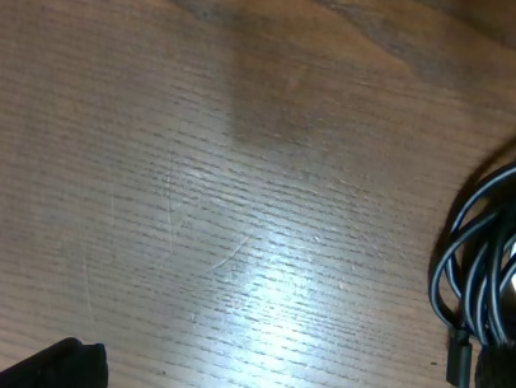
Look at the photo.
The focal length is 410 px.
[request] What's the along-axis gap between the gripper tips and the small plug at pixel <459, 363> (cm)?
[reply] 7
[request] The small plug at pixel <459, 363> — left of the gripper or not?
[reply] No.
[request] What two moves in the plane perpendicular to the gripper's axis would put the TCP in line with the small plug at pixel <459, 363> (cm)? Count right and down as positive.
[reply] (8, 7)
